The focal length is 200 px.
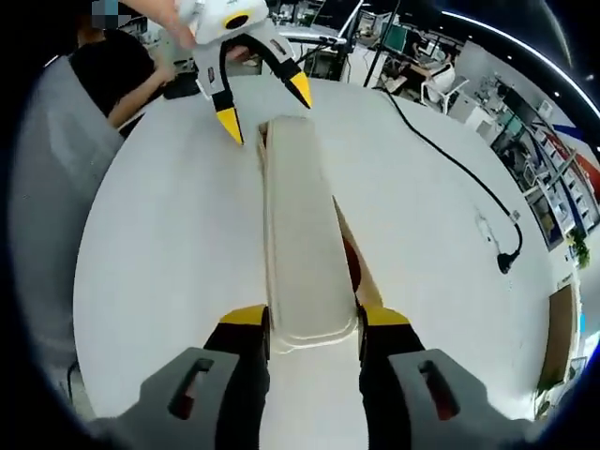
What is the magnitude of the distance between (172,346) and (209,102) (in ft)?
1.230

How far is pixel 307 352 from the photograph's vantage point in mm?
126

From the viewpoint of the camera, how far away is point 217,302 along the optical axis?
0.438 ft

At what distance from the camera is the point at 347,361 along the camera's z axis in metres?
0.125

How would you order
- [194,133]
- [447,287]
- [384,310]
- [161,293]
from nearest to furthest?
[384,310] < [161,293] < [447,287] < [194,133]

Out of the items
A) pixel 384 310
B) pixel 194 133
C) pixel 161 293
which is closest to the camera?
pixel 384 310

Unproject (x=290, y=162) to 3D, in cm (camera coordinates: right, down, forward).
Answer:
(-1.6, -5.1, 17.0)

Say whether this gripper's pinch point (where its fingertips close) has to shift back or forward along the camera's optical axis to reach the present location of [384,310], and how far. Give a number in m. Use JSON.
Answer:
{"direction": "back", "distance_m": 0.034}

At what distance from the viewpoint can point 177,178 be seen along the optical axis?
0.187 metres

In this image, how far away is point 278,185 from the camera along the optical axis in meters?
0.156

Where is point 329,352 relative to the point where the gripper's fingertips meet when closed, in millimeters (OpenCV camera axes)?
(5, 47, 0)

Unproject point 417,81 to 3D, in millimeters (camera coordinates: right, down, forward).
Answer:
(1212, -1555, 1551)

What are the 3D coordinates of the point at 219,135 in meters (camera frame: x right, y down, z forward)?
(-0.122, -0.117, 0.236)

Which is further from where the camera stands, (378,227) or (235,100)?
(235,100)

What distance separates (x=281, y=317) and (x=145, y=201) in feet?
0.629

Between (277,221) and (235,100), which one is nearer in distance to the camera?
(277,221)

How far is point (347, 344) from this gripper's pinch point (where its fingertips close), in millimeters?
48

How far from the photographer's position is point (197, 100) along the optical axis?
289 mm

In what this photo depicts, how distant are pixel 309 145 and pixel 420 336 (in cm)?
21.5

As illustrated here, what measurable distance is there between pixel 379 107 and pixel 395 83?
2.057 metres

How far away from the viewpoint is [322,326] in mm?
108

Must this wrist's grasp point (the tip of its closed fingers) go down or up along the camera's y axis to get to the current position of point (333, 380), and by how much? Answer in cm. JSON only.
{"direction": "down", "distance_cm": 6.8}

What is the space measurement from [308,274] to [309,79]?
0.491 m

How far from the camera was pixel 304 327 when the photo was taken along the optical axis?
0.340ft

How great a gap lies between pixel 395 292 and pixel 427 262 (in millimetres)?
60

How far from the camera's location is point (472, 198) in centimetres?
27.9

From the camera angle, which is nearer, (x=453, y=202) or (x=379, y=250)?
(x=379, y=250)
